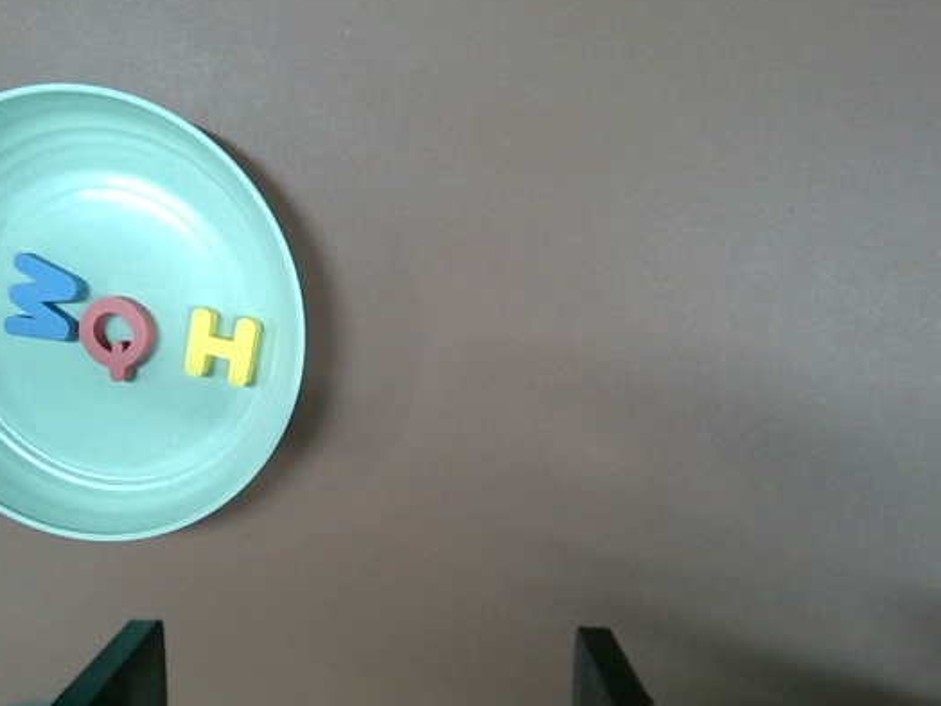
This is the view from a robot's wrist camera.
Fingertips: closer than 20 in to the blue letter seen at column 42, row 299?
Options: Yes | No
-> Yes
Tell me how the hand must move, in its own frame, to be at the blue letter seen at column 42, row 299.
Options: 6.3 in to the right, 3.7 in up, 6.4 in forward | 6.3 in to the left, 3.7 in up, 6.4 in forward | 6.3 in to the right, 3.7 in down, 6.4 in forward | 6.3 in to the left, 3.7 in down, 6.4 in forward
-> 6.3 in to the left, 3.7 in up, 6.4 in forward
